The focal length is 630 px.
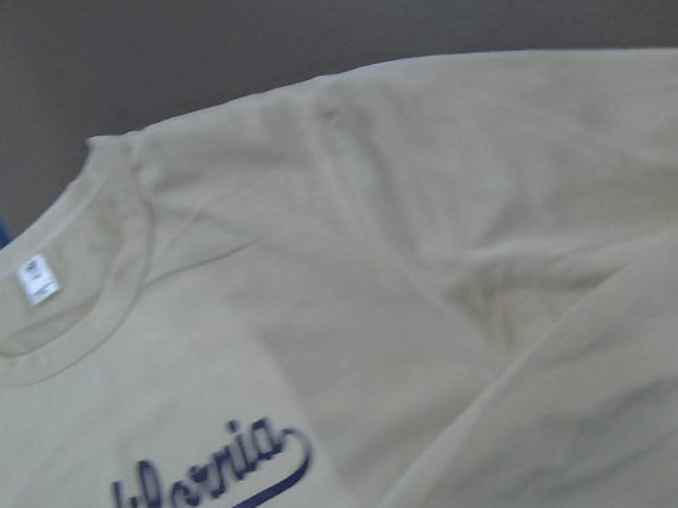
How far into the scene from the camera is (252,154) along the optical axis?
12.51 inches

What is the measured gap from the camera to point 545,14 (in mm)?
282

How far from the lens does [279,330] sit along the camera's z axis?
31.3 centimetres

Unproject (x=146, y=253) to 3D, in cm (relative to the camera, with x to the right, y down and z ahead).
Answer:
(-10.6, 0.0, 34.0)

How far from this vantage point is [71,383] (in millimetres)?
359

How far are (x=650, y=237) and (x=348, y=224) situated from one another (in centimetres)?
12.9

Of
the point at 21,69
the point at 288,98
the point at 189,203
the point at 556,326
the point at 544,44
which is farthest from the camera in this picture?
the point at 21,69

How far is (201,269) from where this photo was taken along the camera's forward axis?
0.330 m

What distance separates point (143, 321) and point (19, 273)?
0.090 meters

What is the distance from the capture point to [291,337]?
12.21 inches

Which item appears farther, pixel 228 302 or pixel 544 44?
pixel 228 302

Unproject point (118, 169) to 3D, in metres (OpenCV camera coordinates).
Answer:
(-0.120, -0.046, 0.339)

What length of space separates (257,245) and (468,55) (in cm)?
13.4

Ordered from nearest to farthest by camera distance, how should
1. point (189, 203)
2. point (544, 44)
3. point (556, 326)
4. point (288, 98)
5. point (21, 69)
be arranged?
point (556, 326) → point (544, 44) → point (288, 98) → point (189, 203) → point (21, 69)

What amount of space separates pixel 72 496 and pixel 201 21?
0.279 meters

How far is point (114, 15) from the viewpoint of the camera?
344 millimetres

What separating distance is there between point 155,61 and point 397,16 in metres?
0.132

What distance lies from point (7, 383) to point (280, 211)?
209 millimetres

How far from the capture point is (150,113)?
340mm

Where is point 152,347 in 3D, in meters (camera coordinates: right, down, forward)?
(-0.103, 0.051, 0.341)

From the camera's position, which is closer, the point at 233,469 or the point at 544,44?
the point at 544,44

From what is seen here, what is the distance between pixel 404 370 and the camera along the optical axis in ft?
0.956

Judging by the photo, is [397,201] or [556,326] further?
[397,201]
